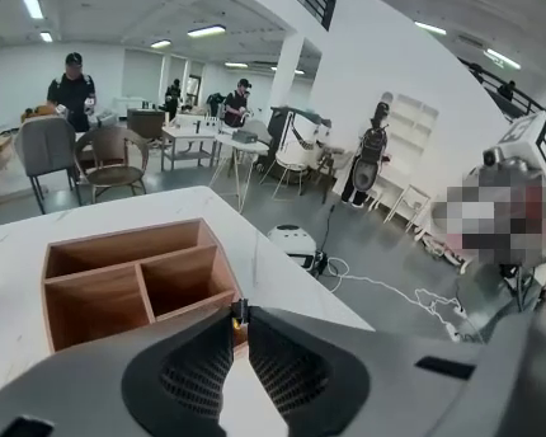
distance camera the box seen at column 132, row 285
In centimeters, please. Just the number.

16.5

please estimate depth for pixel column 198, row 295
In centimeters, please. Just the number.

25.5

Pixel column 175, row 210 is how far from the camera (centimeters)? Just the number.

42.4

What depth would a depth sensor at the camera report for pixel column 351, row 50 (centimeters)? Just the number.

276.7

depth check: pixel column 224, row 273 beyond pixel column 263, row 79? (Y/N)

N

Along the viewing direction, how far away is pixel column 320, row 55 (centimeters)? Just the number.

327.4

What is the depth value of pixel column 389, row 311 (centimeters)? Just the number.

143.8

